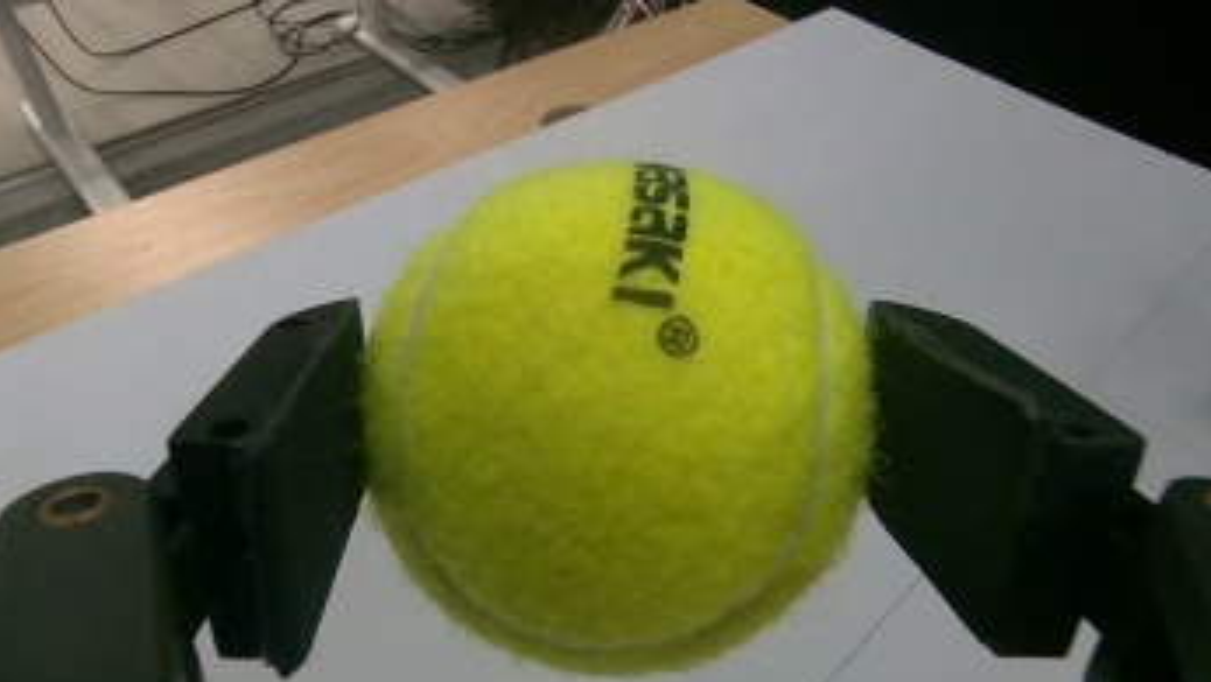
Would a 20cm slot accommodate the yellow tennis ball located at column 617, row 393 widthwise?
Yes.
